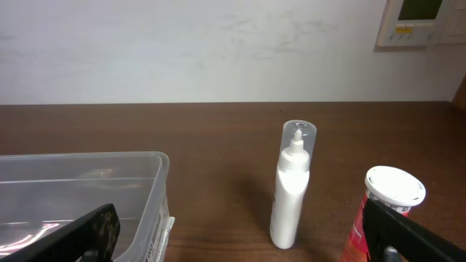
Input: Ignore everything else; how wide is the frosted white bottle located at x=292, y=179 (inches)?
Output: Somewhere near 1.1 in.
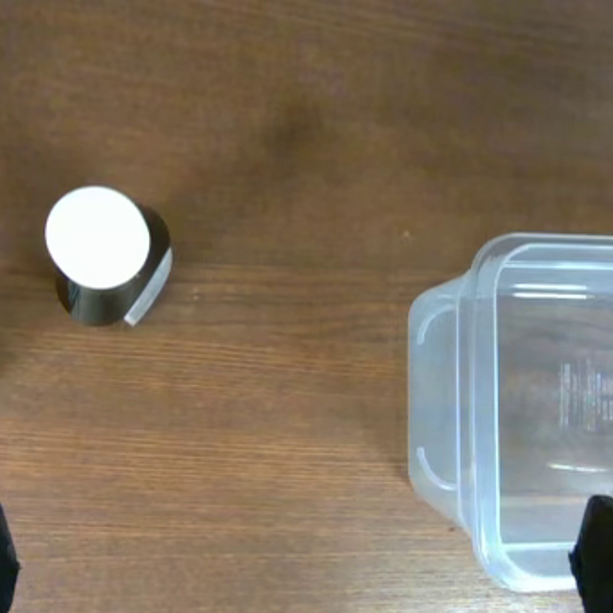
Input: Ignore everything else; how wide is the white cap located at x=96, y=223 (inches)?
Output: Somewhere near 1.2 in.
